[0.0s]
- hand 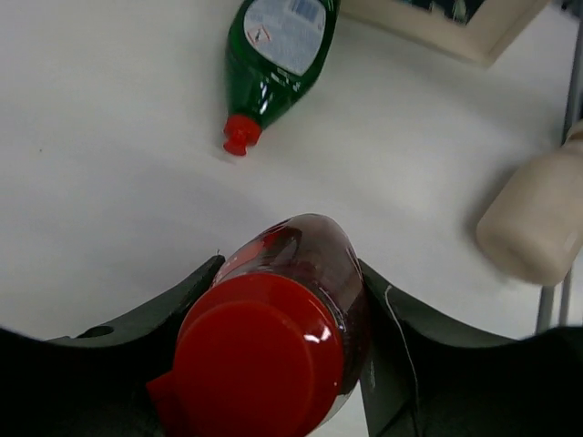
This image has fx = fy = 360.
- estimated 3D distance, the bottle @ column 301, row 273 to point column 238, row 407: 31 millimetres
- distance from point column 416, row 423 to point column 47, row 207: 292 millimetres
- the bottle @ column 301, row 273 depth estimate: 82 millimetres
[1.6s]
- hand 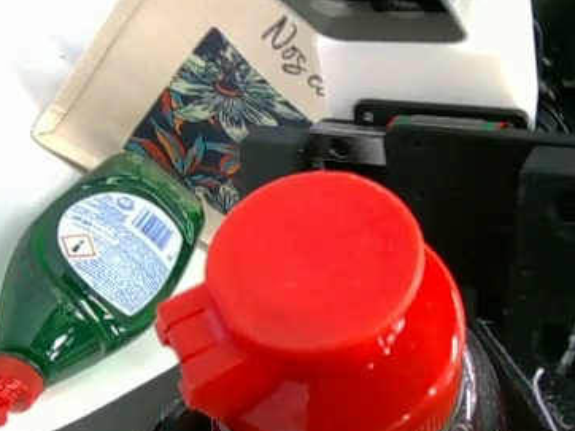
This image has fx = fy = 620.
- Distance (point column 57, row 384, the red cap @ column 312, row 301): 343 millimetres
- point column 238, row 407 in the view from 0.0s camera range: 62 millimetres
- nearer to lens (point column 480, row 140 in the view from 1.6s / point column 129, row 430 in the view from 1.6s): point column 129, row 430 in the view from 1.6s
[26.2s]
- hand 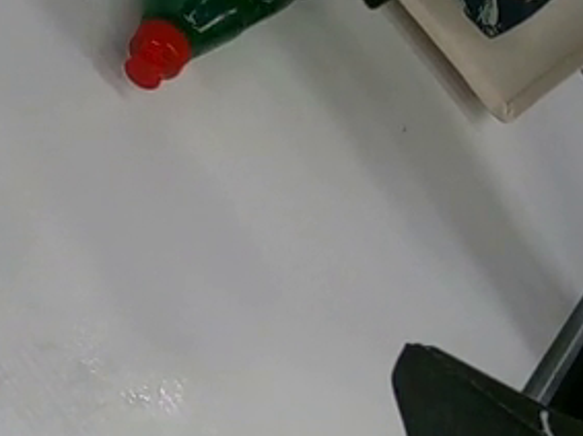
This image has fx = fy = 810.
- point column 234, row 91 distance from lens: 469 millimetres
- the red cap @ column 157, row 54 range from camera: 403 millimetres
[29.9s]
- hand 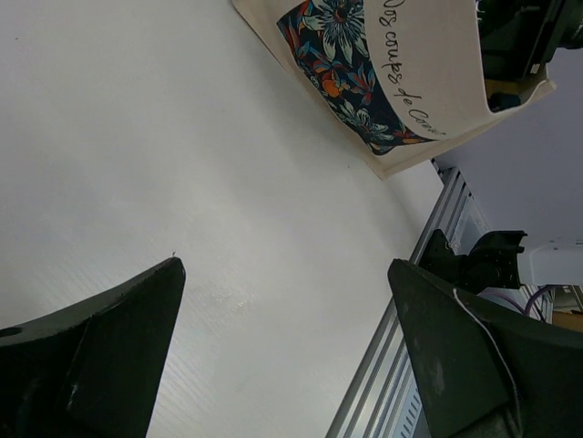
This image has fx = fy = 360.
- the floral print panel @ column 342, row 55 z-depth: 393 millimetres
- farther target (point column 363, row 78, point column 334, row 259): point column 334, row 259
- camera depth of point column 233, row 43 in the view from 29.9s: 428 millimetres
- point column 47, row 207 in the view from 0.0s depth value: 267 millimetres
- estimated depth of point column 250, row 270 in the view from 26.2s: 439 millimetres
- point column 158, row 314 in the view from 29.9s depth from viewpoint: 121 millimetres
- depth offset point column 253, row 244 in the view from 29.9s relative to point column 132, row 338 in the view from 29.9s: 282 millimetres
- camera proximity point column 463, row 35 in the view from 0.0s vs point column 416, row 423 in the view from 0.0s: point column 416, row 423 in the view from 0.0s
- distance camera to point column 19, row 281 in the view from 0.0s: 249 millimetres
